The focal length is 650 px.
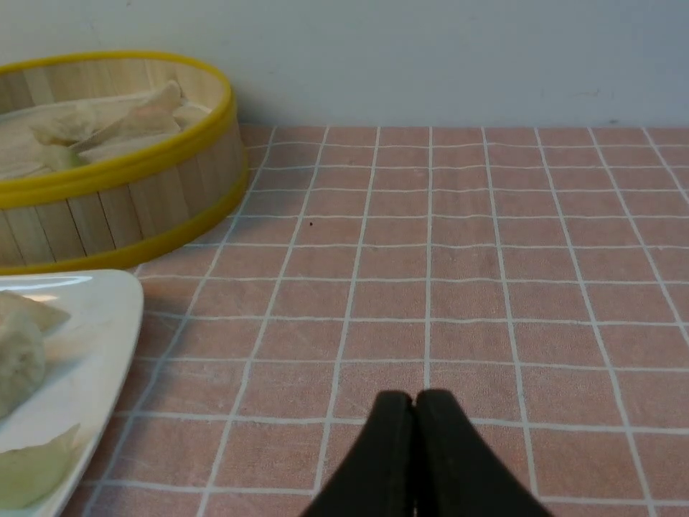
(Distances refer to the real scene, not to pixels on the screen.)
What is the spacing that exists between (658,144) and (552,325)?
0.276 meters

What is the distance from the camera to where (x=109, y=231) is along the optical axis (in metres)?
0.429

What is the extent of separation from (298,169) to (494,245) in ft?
0.627

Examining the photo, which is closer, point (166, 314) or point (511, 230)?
point (166, 314)

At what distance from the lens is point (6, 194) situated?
0.398 m

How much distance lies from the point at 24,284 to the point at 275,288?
146 mm

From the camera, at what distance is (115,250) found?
43.7cm

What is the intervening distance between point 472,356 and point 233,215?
227 mm

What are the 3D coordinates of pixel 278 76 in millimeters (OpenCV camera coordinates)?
(-59, -166, 606)

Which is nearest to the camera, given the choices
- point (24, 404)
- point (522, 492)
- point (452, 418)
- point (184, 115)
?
point (522, 492)

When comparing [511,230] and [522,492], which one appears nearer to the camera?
[522,492]

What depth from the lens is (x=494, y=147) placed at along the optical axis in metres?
0.562

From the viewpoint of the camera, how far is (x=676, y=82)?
0.557 meters

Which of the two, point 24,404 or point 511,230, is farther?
point 511,230

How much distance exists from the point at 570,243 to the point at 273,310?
204 millimetres

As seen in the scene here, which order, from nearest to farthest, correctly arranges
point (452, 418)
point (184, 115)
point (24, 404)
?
1. point (452, 418)
2. point (24, 404)
3. point (184, 115)

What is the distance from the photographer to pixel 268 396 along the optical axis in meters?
0.336

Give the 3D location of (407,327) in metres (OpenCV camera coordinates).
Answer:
(0.036, 0.040, 0.372)

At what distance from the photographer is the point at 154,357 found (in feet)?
1.205

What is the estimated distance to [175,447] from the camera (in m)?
0.313

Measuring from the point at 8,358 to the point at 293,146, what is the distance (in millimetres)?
316

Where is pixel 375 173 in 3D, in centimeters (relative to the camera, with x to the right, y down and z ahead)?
(2.6, -7.0, 53.7)

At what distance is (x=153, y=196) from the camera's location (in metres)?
0.437
